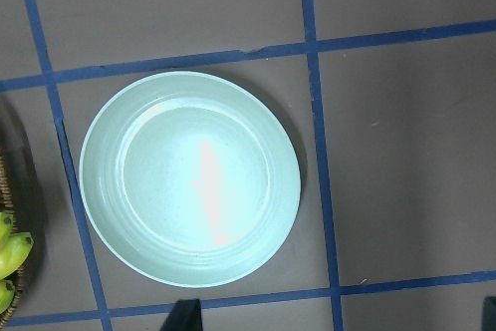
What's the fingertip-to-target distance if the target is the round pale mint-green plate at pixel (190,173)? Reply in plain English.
Distance is 30.6 centimeters.
